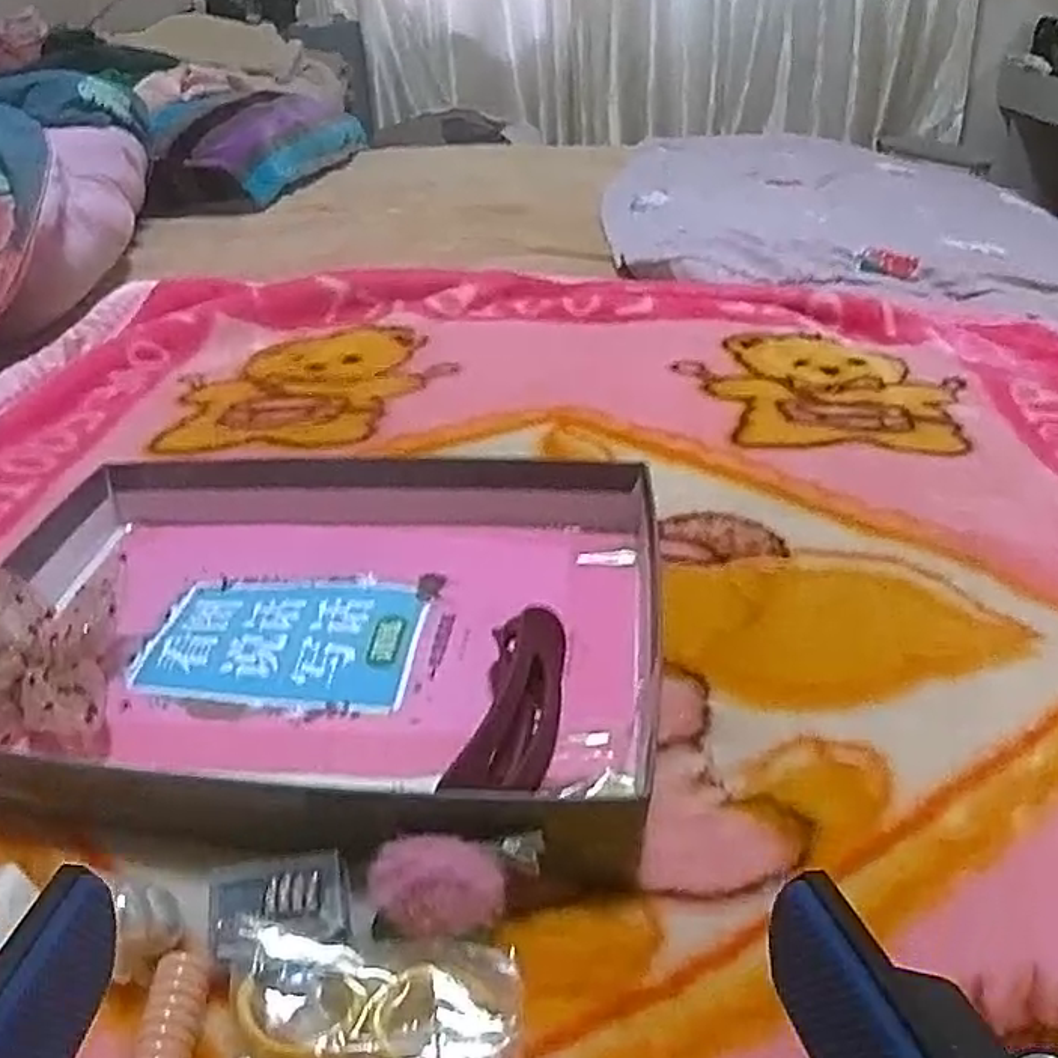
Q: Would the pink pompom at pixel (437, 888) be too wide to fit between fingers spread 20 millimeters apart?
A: yes
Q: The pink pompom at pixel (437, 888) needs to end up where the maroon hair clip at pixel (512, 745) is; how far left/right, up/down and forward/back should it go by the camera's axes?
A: right by 26 millimeters, then up by 36 millimeters, then forward by 58 millimeters
